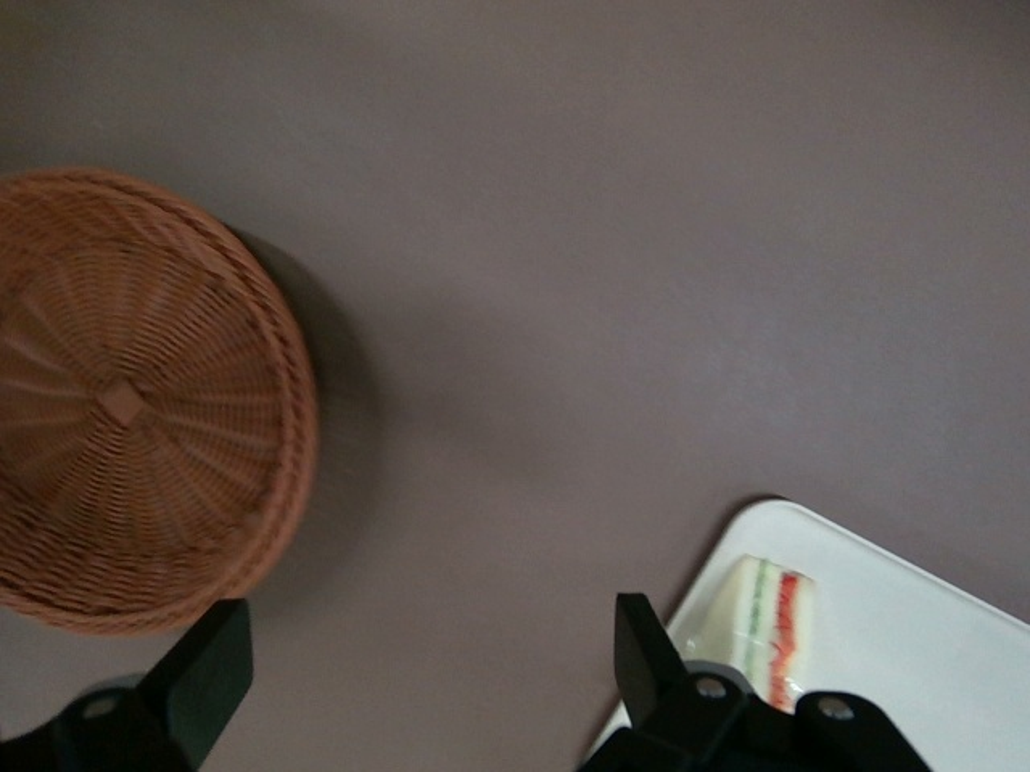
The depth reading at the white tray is 41.5 centimetres.
